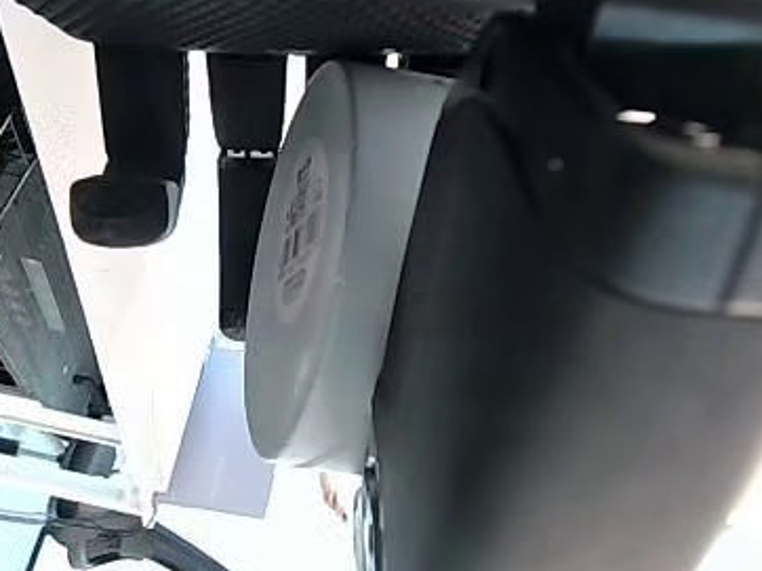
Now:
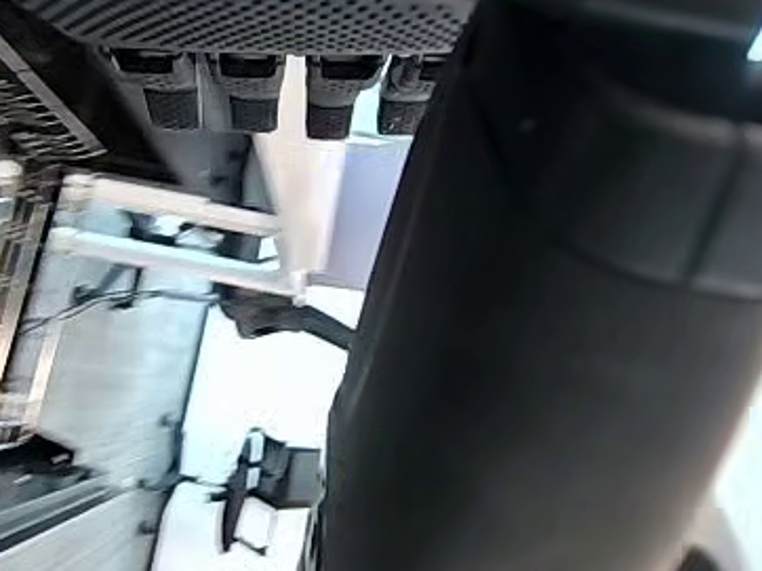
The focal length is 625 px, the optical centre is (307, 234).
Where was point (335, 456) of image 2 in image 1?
on the gripper
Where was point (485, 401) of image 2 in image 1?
on the gripper
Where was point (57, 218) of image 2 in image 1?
out of view
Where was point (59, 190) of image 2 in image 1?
out of view
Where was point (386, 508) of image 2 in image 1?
on the gripper
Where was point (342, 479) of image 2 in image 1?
on the gripper
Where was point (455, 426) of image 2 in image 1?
on the gripper
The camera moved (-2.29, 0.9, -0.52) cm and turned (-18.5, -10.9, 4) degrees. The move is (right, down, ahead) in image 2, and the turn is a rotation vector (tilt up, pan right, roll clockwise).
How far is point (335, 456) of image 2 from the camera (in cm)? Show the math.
Match in image 1: it moves with the camera, so can't triangulate
Depth by eye ~ 8.0 cm
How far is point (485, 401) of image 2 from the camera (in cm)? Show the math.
Match in image 1: it moves with the camera, so can't triangulate
Depth by eye ~ 5.5 cm
